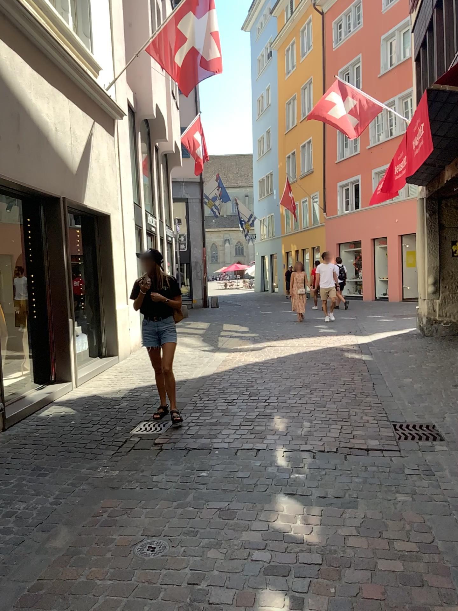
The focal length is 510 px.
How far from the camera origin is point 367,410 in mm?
4875

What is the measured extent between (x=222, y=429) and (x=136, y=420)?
901 mm

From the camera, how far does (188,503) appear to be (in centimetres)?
308

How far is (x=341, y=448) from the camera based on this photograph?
391 centimetres

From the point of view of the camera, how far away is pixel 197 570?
2371 millimetres

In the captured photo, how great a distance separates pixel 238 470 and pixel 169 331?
1.74 meters

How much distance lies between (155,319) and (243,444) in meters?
1.49

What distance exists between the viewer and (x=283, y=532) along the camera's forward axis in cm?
268

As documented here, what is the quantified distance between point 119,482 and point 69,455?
71cm

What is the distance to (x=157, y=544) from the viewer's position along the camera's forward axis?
2.63m

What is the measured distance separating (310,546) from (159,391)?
259 cm

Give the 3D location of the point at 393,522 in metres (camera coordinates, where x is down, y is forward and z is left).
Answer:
(1.18, 2.75, -0.88)

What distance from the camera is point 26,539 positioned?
278cm

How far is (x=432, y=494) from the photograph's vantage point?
10.2 feet

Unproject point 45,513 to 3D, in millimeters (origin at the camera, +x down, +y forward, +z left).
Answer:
(1258, 3062, 1109)

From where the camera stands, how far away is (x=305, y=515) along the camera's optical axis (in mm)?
2854

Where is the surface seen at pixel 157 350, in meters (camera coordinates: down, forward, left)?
(0.45, 4.87, 0.69)
